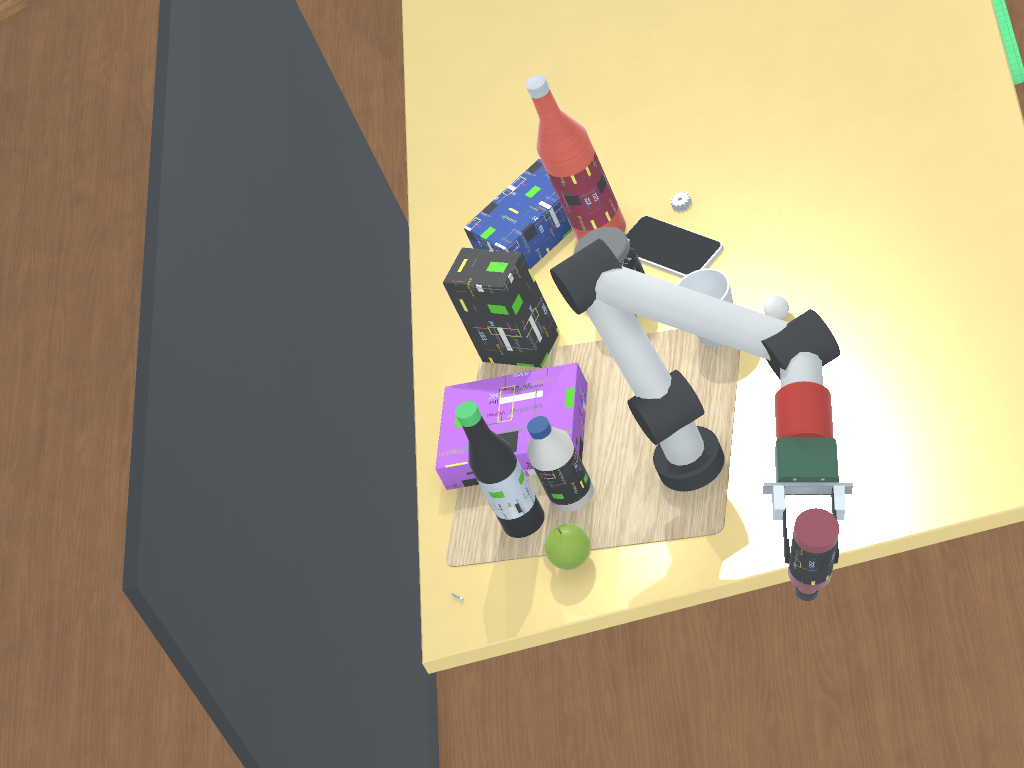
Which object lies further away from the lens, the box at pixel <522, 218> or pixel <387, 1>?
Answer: pixel <387, 1>
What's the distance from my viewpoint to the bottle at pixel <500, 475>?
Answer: 3.83 m
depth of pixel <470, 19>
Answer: 4.73 m
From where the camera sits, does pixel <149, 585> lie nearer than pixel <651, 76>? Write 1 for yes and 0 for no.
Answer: 1
